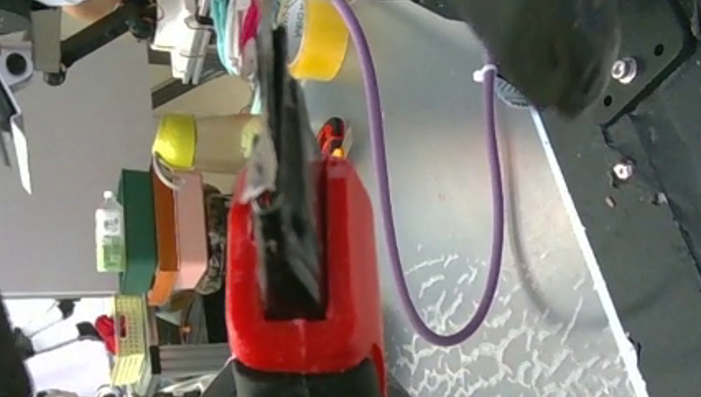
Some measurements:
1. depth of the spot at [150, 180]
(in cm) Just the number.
197.4
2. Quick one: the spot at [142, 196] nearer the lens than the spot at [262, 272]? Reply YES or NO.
NO.
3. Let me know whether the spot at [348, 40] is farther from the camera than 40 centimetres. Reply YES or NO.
YES.
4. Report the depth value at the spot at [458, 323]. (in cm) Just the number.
55.4
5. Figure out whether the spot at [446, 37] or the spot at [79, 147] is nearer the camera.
spot at [446, 37]
